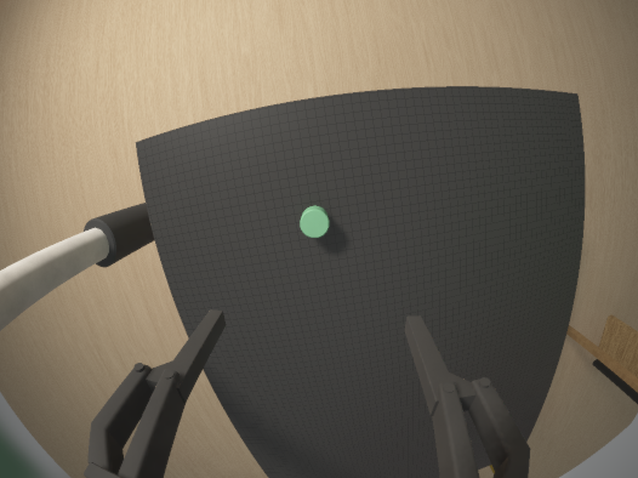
What is the Euclidean distance from the gripper fingertips to the cylinder? -> 25.5 cm.
In gripper coordinates, how is the surface at (505, 160) offset from the fingertips? -> Right 29.1 cm / up 6.5 cm / forward 31.3 cm.
What's the along-axis gap between the gripper tips and the surface at (376, 296)? -> 28.1 cm.
